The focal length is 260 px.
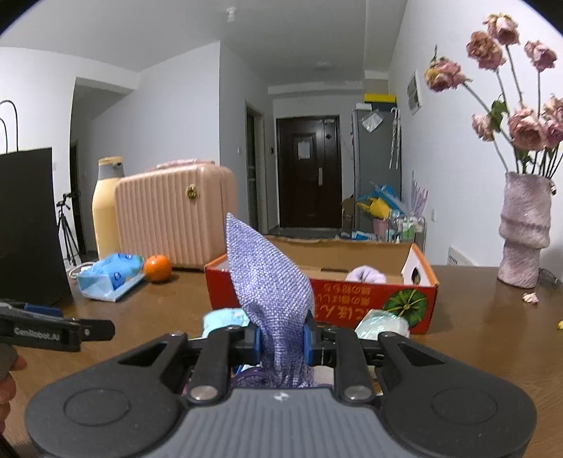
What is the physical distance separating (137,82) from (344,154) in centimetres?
363.4

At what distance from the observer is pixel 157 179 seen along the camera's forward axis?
1.715ft

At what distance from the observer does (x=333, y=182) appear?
461.8cm

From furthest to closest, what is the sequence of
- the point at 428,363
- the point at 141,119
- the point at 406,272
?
1. the point at 141,119
2. the point at 406,272
3. the point at 428,363

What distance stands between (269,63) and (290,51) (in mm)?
485

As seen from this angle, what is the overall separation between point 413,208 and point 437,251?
0.775 meters

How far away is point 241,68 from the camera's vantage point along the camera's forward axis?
2.887 meters

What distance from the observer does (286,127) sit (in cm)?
450.2

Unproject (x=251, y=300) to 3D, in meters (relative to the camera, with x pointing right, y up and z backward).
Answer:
(-0.014, -0.021, -0.117)

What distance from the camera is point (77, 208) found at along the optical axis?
3.383m

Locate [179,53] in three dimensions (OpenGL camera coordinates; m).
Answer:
(-1.279, 2.511, -2.373)

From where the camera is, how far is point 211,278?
380mm

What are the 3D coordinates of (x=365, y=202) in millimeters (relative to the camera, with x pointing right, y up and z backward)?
(910, 570, -2747)

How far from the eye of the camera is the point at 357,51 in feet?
8.368

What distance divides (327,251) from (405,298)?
26.2 centimetres

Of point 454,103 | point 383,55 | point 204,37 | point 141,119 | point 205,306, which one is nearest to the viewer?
point 205,306

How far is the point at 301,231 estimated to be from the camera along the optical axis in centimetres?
481.0

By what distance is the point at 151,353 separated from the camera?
75mm

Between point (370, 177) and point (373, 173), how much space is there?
58mm

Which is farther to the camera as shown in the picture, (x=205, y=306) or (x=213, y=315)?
(x=205, y=306)

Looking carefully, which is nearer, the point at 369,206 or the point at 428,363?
the point at 428,363

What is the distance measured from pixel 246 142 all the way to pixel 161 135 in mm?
1179

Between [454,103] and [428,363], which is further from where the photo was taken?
[454,103]
